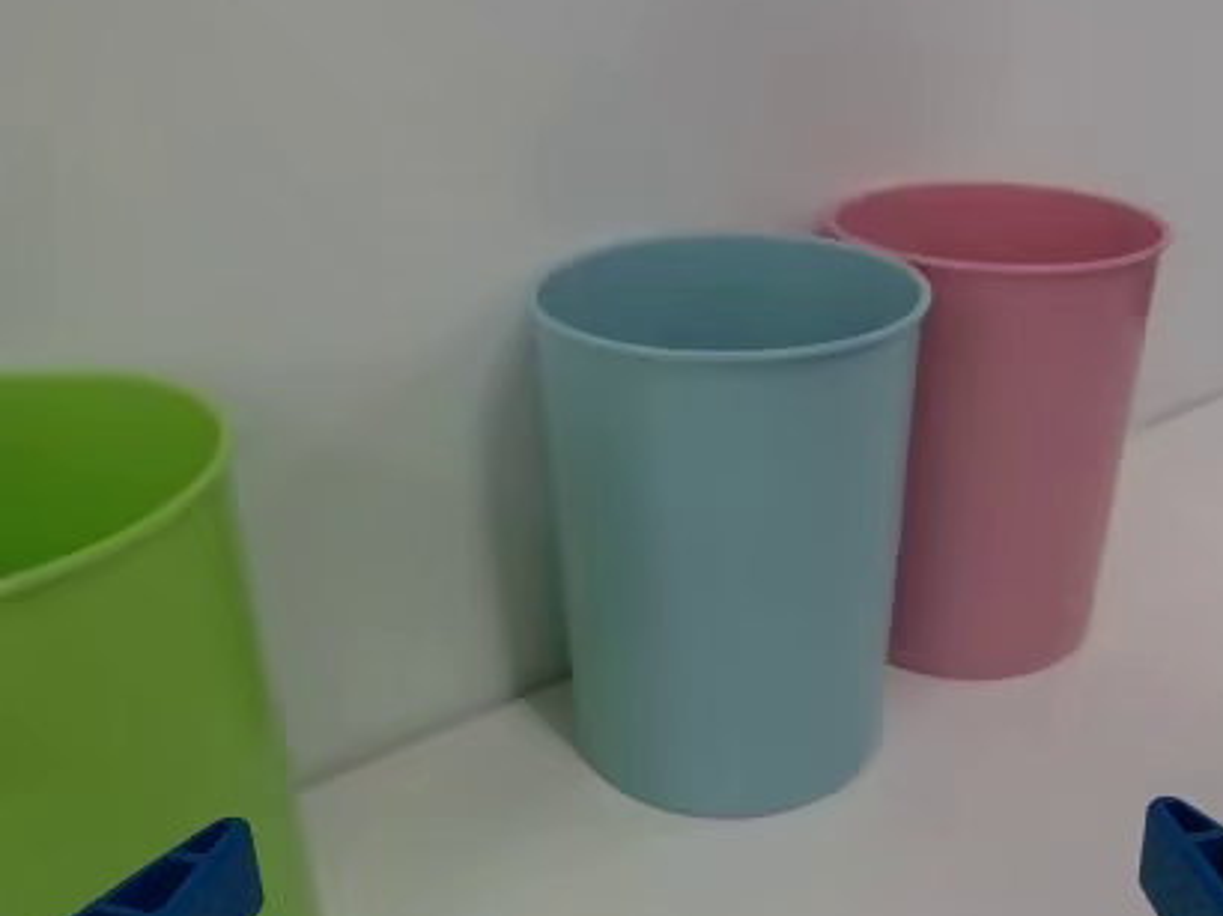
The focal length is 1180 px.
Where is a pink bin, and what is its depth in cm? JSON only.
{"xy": [1012, 422], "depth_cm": 54.6}
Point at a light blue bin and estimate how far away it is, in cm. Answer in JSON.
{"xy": [732, 511], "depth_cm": 45.4}
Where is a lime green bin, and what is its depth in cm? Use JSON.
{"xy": [102, 750], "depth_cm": 32.6}
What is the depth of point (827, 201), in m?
0.61
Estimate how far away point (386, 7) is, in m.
0.44
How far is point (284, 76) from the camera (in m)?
0.43
